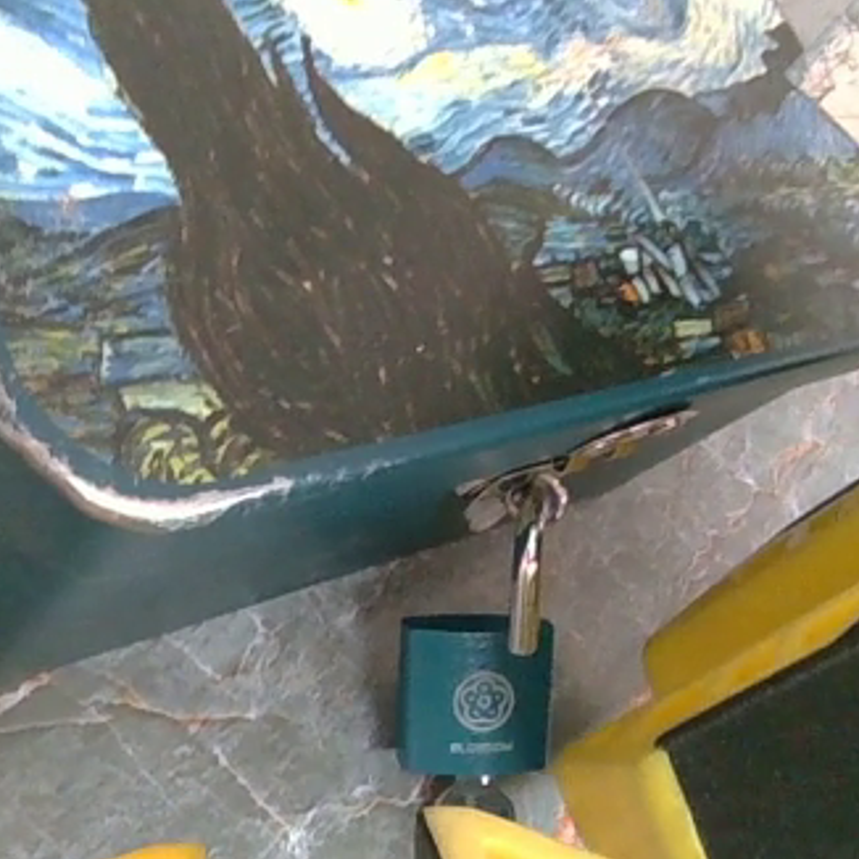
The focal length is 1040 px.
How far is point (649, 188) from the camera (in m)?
0.144
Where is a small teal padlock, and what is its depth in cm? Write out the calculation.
Pixel: (472, 670)
Endpoints: (405, 623), (552, 633)
Size in the image = √((552 - 405)² + (633 - 623)²) = 147 px
Actual size ≈ 2.4 cm
Distance = focal length · actual size / size in the image = 1040 · 2.4 / 147 = 17.0 cm
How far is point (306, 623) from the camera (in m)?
0.179
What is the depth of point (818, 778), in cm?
11.4
